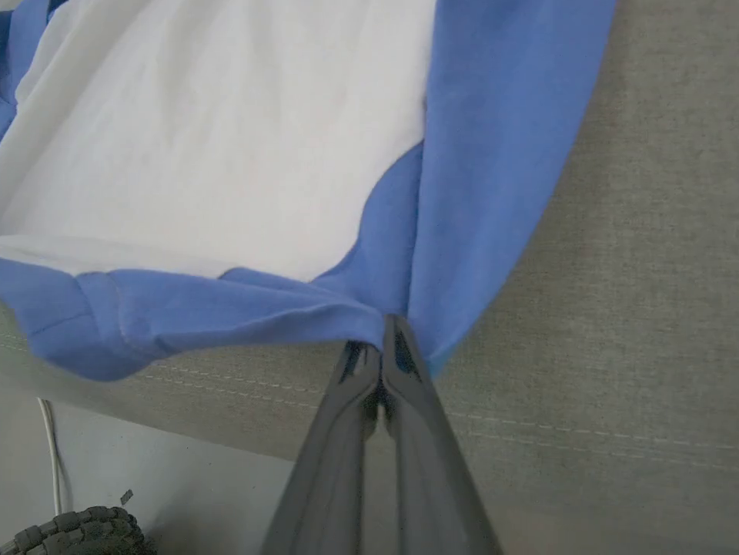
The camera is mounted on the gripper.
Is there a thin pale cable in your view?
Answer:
Yes, a thin pale cable is visible at the lower left.
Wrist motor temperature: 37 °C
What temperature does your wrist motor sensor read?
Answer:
37 °C
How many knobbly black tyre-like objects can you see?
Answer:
One
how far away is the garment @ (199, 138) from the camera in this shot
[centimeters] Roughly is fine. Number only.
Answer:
21
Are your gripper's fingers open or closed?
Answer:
They are closed, with the tips pinched together.
